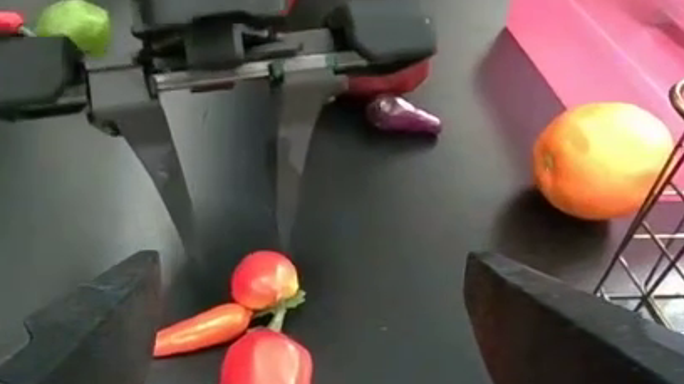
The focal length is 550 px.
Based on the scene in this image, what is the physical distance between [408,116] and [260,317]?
18.2 centimetres

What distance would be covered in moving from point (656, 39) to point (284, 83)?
485 millimetres

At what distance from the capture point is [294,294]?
0.264 meters

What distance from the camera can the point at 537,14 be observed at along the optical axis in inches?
18.86

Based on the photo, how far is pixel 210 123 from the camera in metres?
0.363

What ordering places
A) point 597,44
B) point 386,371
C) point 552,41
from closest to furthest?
1. point 386,371
2. point 597,44
3. point 552,41

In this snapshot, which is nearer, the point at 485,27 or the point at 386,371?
the point at 386,371

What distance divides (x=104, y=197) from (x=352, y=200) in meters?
0.147

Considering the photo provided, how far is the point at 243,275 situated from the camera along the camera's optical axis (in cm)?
25.7

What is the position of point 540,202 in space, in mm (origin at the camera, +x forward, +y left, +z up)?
(371, -127, -6)

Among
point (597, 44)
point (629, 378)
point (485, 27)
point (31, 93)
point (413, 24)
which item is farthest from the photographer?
point (485, 27)

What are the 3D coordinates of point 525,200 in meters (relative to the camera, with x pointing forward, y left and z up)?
(0.369, -0.117, -0.005)

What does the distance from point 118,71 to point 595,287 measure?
0.280 meters

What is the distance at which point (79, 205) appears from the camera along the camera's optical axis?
293mm

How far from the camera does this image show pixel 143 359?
9.3cm

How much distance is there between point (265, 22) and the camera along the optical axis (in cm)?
18.1

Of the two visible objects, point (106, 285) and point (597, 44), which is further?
point (597, 44)

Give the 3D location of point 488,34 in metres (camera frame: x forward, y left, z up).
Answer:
(0.521, -0.133, 0.145)

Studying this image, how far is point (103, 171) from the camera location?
31.5 cm

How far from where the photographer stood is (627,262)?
349 mm

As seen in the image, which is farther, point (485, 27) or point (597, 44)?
point (485, 27)

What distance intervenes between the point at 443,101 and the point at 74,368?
0.394m

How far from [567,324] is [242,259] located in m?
0.227
